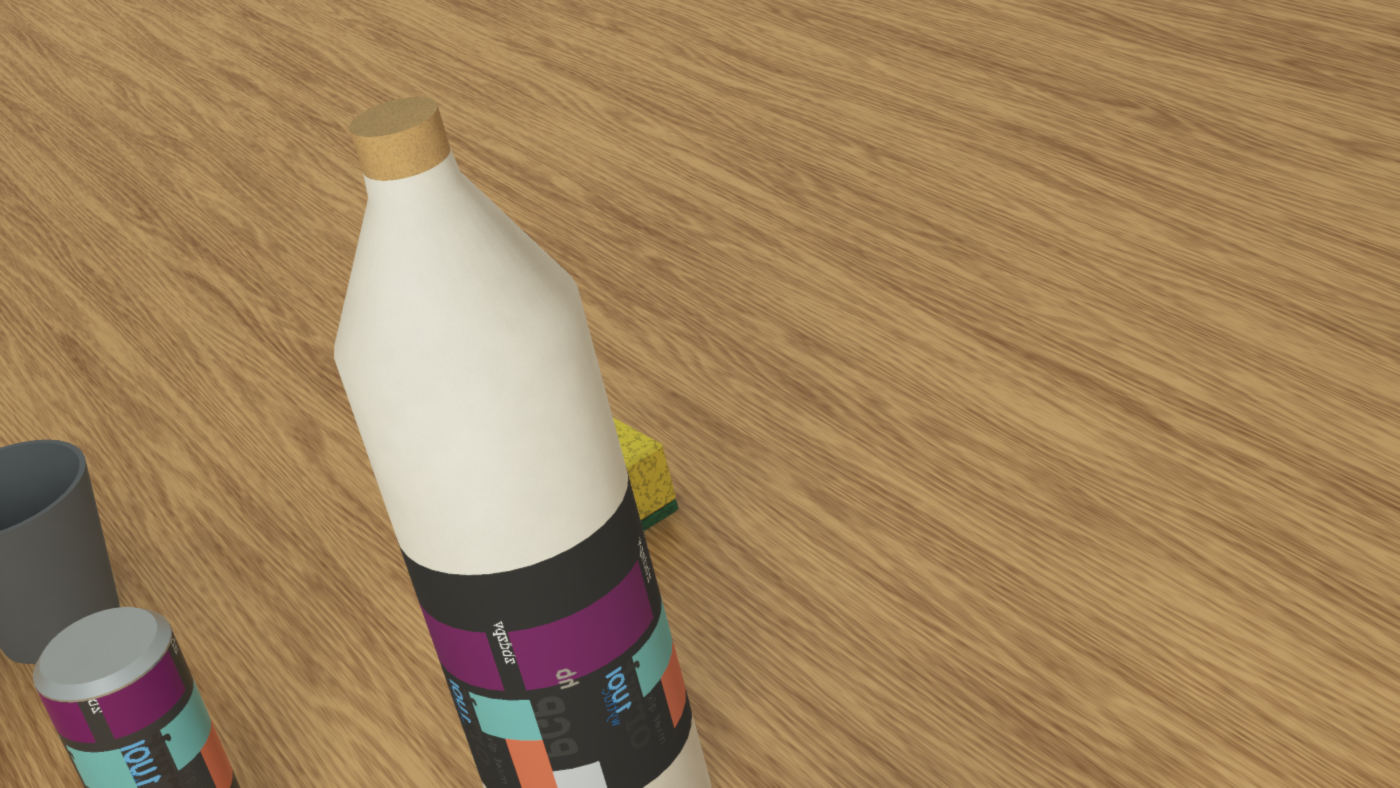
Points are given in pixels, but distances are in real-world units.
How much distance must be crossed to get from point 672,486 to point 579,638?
10.45 inches

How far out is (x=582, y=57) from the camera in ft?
5.04

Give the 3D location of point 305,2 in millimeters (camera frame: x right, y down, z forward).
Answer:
(-355, -353, 1793)

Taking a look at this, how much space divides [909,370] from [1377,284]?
245 millimetres

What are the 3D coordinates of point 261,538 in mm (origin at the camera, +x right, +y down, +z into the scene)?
(-229, 76, 1041)

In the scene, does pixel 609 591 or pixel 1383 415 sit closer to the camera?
pixel 609 591

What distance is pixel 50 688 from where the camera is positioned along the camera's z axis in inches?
28.81

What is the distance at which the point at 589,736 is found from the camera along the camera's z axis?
73.7cm

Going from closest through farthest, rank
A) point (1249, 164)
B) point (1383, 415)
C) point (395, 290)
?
1. point (395, 290)
2. point (1383, 415)
3. point (1249, 164)

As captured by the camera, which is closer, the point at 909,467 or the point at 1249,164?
the point at 909,467

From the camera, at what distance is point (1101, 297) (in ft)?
3.53

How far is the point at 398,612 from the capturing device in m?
0.96

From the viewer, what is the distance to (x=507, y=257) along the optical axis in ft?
2.19

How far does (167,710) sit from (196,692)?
0.02 meters

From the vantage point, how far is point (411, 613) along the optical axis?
0.96 meters

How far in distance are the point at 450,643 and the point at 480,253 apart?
0.506 ft

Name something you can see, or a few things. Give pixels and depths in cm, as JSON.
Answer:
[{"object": "bottle", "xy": [505, 478], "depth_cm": 67.7}]

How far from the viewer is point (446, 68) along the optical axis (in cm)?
157.7
